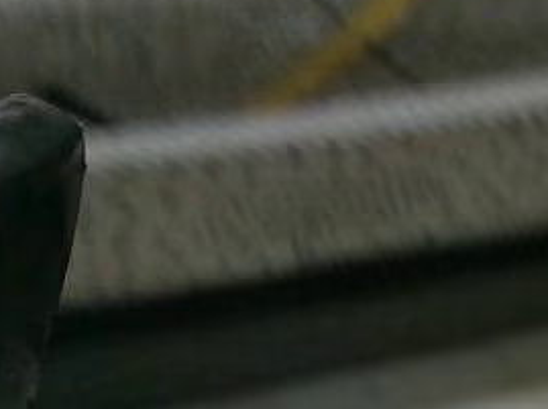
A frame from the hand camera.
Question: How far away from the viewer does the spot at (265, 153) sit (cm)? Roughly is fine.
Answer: about 29 cm

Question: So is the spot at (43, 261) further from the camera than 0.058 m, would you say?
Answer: yes

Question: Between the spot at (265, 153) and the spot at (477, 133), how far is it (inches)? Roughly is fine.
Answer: about 3 in

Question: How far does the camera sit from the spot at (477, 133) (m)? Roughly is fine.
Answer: about 0.31 m

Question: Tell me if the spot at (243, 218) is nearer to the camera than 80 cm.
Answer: yes

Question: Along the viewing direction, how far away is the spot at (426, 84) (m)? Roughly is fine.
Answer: about 0.29 m

